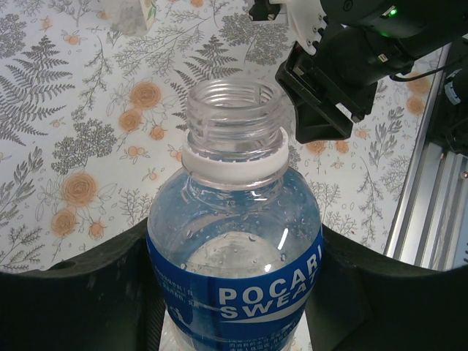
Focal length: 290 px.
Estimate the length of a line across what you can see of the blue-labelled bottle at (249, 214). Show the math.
Real size ≈ 5.7 cm
Edges: (150, 214), (319, 214)
Apparent size = 319 - 150 = 169 px
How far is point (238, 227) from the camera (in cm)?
8.4
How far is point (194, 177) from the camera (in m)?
0.083
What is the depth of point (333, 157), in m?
0.392
